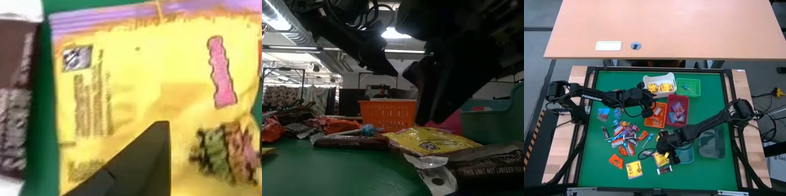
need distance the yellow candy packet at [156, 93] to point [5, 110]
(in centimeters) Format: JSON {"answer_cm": 5.7}
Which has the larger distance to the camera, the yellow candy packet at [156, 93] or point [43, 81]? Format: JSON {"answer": "point [43, 81]"}
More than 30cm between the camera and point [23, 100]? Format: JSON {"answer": false}
